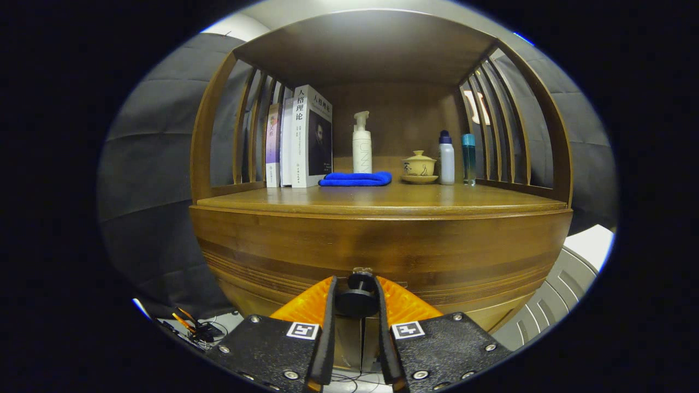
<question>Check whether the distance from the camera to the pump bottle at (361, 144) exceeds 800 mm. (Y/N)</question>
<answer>N.</answer>
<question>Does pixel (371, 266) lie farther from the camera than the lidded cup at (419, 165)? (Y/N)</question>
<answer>N.</answer>
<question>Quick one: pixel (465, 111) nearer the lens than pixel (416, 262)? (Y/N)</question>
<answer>N.</answer>
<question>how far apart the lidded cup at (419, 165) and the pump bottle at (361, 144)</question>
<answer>141 mm.</answer>
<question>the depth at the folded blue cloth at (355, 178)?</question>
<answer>360 mm.</answer>
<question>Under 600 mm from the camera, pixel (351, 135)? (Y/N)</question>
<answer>Y.</answer>
